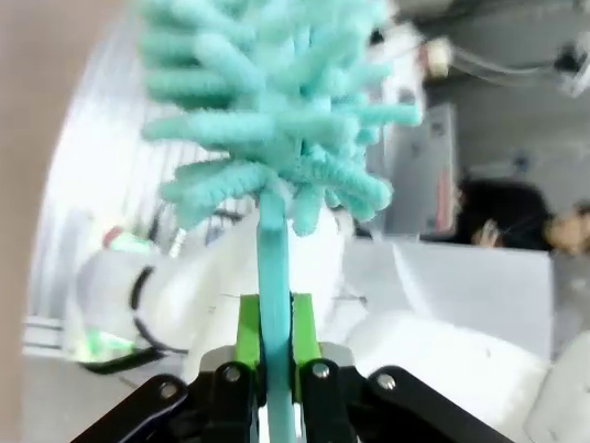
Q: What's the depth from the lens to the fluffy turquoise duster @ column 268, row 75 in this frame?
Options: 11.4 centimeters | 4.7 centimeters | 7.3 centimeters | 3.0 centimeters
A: 11.4 centimeters
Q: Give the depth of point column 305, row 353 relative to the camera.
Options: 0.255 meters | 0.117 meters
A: 0.117 meters
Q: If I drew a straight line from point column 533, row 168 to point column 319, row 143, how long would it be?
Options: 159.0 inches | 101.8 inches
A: 101.8 inches
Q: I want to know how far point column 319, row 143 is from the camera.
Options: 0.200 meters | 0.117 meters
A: 0.117 meters
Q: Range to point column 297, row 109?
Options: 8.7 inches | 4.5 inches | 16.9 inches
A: 4.5 inches
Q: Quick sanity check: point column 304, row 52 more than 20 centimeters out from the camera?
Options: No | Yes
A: No
